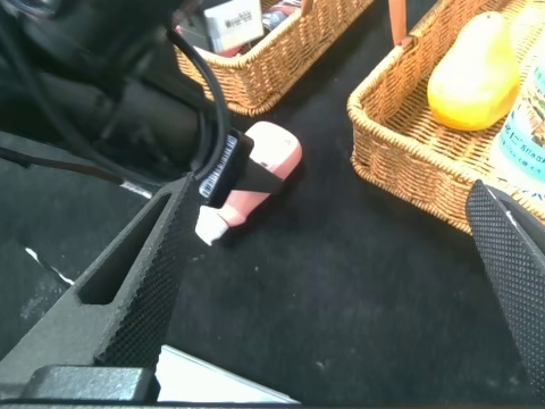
From the lens, point [187, 141] is about 23.0 cm away.
In this image, the depth of point [93, 155] is roughly 20.8 cm.
Measured point to point, point [452, 219] and point [499, 270] are 19.3 cm apart.
Of point [452, 219] and point [499, 270], the more remote from the camera is point [452, 219].
The estimated depth of point [216, 297] from the camera is 29.2 cm.
The range from the camera to point [201, 317] is 28.6 cm.
From where the picture was taken, point [259, 347] is about 26.4 cm away.
A string stretched from point [187, 141] to point [216, 297] would measure 12.7 cm.
